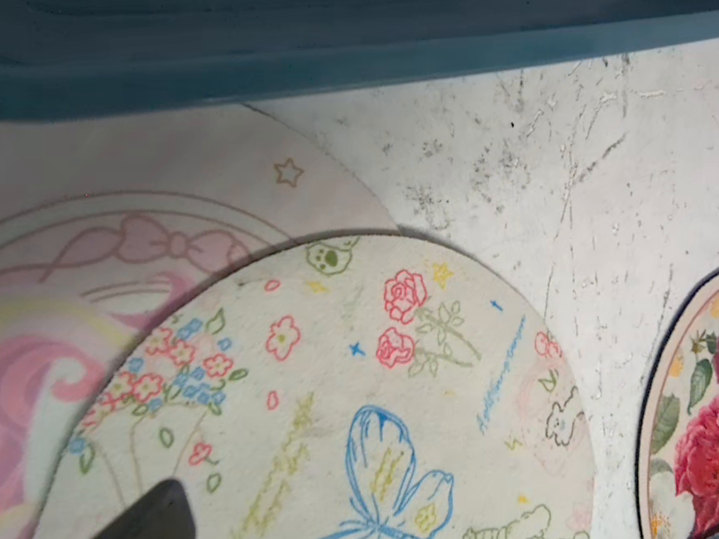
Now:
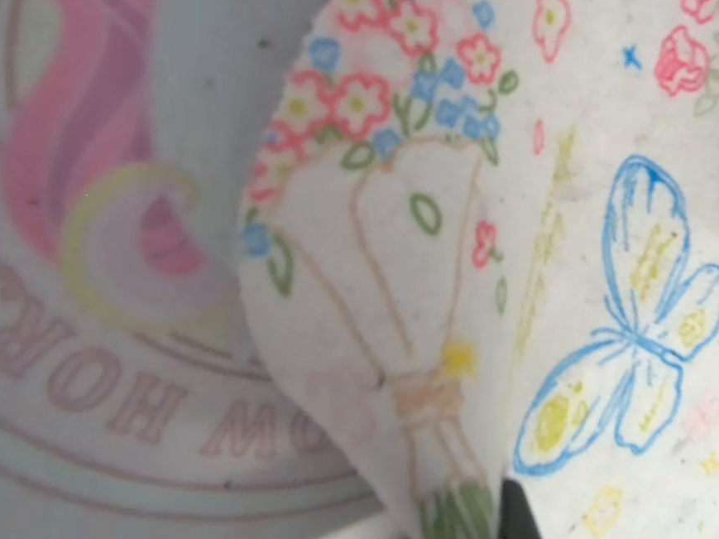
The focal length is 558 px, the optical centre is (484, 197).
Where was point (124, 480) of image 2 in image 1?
out of view
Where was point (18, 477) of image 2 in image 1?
out of view
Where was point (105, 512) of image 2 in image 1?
out of view
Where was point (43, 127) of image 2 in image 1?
out of view
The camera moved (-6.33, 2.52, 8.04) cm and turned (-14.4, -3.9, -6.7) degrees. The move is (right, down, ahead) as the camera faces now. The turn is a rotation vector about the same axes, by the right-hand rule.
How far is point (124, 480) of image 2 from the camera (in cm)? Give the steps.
Same point in image 1: out of view, so can't triangulate
Depth by eye ≈ 8.3 cm
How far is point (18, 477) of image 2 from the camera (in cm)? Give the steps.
Same point in image 1: out of view, so can't triangulate
Depth by eye ≈ 7.7 cm
